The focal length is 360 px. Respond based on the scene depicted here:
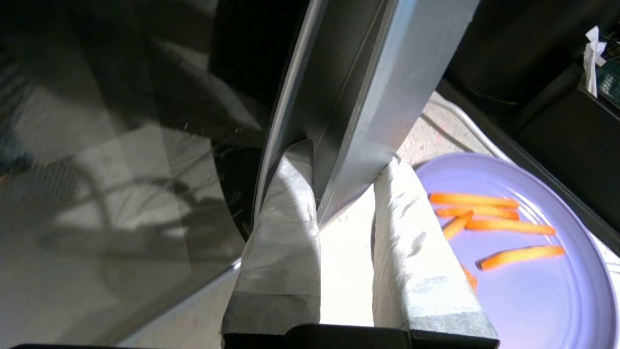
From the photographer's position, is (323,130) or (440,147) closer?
(323,130)

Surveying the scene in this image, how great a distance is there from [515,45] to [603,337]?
0.887 feet

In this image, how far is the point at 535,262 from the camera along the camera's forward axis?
31.4cm

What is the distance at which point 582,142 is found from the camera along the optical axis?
0.36m

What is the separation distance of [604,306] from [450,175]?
16.9 cm

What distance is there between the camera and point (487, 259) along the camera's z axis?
0.30m

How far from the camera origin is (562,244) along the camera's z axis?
327 millimetres

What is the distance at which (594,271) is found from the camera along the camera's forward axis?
312mm

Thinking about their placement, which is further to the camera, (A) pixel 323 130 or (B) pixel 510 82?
(B) pixel 510 82

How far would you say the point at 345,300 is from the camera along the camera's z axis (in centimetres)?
24.0

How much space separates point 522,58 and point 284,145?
35.0 centimetres

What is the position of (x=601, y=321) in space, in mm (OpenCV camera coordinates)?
(247, 125, 297)

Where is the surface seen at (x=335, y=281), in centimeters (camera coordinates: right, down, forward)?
(1.8, 7.5, 24.9)

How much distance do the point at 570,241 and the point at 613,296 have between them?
2.06 inches

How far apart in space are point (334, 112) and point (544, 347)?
29.0 centimetres

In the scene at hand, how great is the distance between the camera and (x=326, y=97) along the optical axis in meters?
0.11

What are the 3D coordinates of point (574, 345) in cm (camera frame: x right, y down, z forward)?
(21.6, 14.0, 28.6)

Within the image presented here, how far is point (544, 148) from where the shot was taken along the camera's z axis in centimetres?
38.7

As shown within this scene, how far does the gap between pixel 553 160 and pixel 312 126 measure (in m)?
0.38

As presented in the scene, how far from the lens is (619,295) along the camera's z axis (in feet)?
1.09
